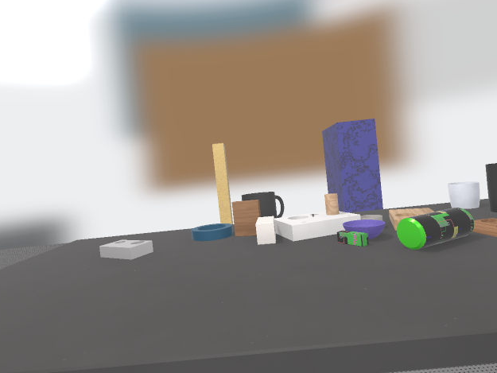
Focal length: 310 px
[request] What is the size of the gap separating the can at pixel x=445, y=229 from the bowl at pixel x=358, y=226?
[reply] 2.0 inches
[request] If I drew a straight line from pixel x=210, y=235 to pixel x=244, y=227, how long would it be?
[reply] 3.4 inches
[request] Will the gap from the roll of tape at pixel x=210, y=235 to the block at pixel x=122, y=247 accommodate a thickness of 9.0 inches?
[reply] nope
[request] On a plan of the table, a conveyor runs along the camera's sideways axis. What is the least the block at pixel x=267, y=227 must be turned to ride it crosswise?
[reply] 6°
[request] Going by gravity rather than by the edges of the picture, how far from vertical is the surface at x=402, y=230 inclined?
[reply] 0°
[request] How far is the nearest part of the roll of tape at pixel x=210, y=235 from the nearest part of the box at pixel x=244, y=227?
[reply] 0.6 inches
